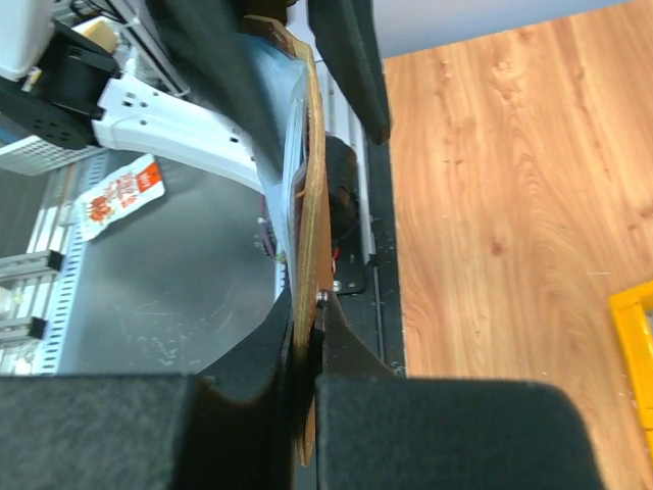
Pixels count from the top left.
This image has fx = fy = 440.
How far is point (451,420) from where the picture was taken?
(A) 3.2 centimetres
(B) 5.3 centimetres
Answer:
A
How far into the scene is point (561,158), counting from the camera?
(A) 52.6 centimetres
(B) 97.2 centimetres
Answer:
A
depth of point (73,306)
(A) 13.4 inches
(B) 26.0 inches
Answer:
B
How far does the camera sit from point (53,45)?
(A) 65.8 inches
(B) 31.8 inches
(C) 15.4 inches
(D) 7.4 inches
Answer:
C
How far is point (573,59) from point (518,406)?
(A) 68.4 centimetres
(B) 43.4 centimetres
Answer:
A
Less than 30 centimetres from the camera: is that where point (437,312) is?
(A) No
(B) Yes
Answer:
A
